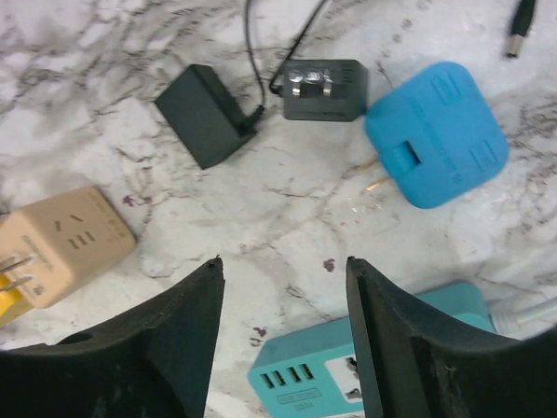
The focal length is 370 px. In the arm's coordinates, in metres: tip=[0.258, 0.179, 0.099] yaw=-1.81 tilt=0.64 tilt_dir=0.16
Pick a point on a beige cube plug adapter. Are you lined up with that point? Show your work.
Beige cube plug adapter: pixel (61, 241)
Spot straight below the gripper: (330, 213)
Gap right in the picture ≈ -0.157 m
Gap up in the picture ≈ -0.010 m
Picture right, in the arm's axes = (cos(yaw), sin(yaw)) = (cos(-1.81), sin(-1.81)) = (-0.237, -0.972)
Picture up, in the arm's axes = (-sin(yaw), cos(yaw)) = (0.972, -0.237)
Move = gap right × picture right + gap up × picture up = -0.157 × (-0.237, -0.972) + (-0.010) × (0.972, -0.237) = (0.027, 0.155) m
Target = tip + move = (0.258, 0.179) + (0.027, 0.155) = (0.285, 0.334) m
Length of the move = √(0.027² + 0.155²) = 0.157 m
Lined up (within 0.02 m)? 0.157 ≥ 0.02, so no
